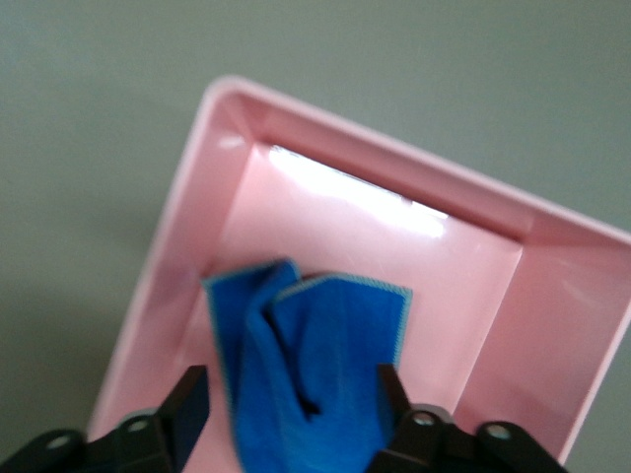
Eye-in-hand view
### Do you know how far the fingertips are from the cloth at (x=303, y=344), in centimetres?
8.8 centimetres

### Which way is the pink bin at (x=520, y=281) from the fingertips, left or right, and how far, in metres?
Right: 0.163 metres

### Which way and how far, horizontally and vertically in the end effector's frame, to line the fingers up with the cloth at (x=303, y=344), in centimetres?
Right: 0.2 centimetres, down: 2.0 centimetres

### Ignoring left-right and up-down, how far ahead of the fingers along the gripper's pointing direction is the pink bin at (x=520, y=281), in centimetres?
12.1 centimetres

